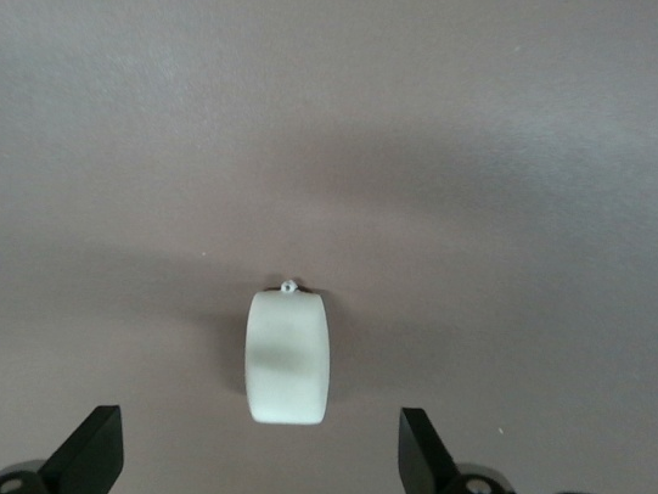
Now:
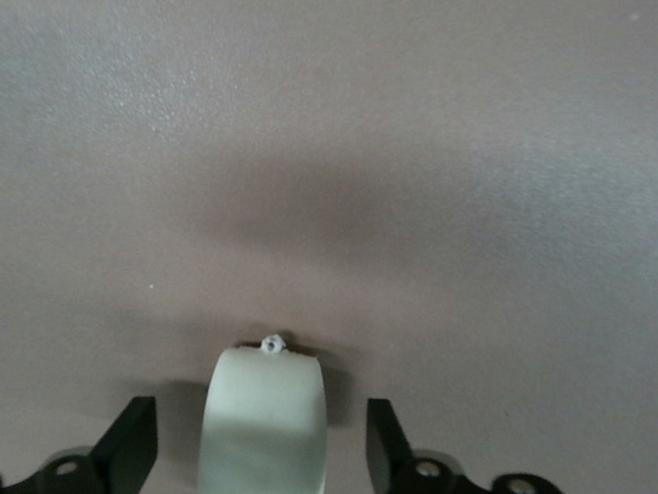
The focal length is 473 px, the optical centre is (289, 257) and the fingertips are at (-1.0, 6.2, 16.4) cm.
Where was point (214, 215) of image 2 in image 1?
[240, 185]
